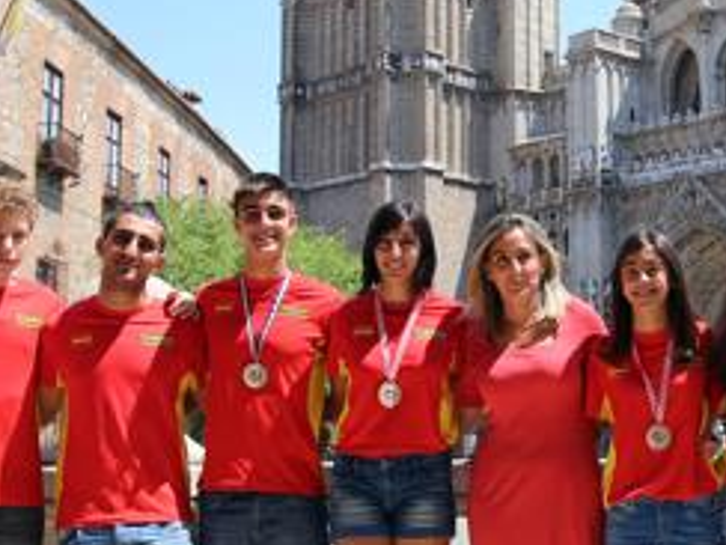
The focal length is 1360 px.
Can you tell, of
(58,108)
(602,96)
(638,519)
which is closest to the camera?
(638,519)

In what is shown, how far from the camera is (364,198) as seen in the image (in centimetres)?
5169

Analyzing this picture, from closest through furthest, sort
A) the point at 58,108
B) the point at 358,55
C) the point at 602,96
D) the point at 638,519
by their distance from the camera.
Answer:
the point at 638,519 < the point at 58,108 < the point at 602,96 < the point at 358,55

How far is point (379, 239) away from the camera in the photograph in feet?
15.4

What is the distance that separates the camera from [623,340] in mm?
4416

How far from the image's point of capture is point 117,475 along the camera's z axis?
458cm

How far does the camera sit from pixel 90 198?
25.6 metres

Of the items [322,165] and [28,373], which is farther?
[322,165]

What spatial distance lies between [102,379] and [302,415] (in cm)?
66

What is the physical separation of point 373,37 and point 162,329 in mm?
48701

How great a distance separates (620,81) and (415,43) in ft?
29.7

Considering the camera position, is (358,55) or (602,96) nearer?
(602,96)

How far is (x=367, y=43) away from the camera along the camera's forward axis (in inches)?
2091

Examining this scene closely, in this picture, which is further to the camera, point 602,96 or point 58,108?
point 602,96

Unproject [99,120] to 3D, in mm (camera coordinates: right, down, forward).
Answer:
(-4852, -2851, 26268)

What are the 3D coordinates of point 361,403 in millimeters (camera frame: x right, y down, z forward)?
(0, 429, 4539)

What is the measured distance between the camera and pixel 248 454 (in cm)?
459

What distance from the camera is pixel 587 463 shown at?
4407 millimetres

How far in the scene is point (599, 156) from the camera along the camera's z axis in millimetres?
44956

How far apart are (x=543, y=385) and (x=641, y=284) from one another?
460mm

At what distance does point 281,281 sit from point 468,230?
47656mm

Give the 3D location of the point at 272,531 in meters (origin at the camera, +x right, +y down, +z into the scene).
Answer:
(-0.29, 0.85, 4.59)

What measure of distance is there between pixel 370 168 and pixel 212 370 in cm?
4685
